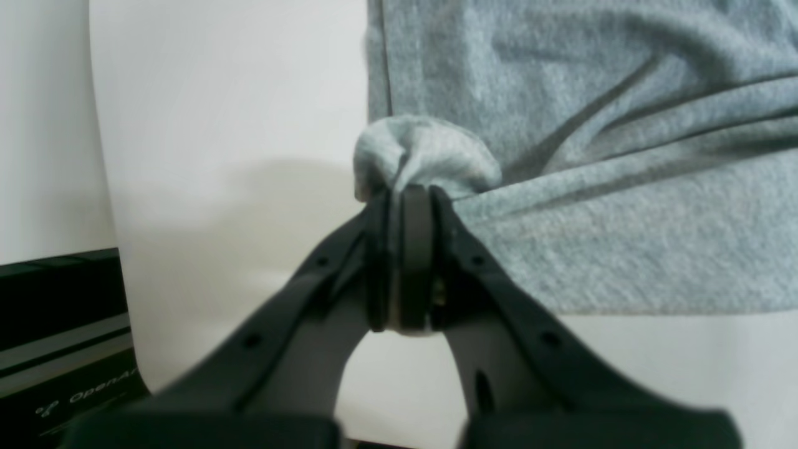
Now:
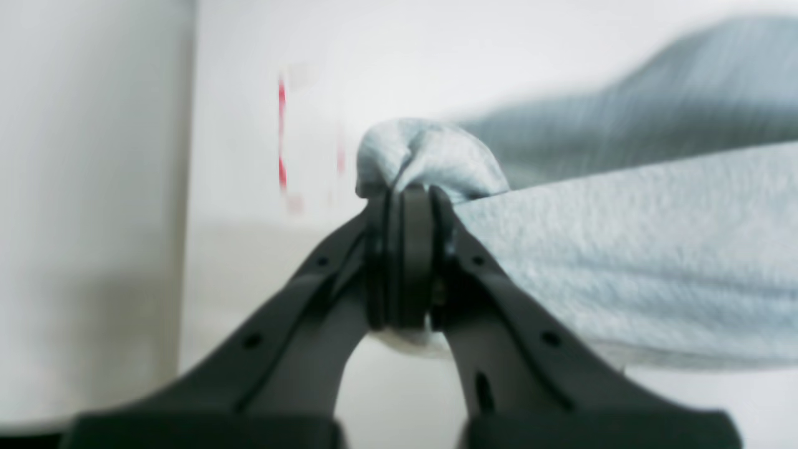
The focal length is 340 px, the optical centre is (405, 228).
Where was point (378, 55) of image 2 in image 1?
out of view
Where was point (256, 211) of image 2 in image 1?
out of view
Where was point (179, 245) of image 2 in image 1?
[88, 36]
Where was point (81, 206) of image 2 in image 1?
out of view
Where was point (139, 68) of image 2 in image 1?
out of view
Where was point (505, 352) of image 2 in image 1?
on the gripper
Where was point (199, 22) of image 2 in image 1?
out of view
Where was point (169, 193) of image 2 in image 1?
out of view
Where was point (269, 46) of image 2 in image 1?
out of view
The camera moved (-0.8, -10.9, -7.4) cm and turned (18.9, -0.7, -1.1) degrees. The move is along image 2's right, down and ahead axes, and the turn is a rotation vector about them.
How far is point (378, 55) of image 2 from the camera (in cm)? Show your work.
Same point in image 1: out of view, so can't triangulate
Depth by eye: about 39.2 cm
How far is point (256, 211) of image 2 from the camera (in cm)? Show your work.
Same point in image 1: out of view, so can't triangulate
Depth by eye: about 41.3 cm
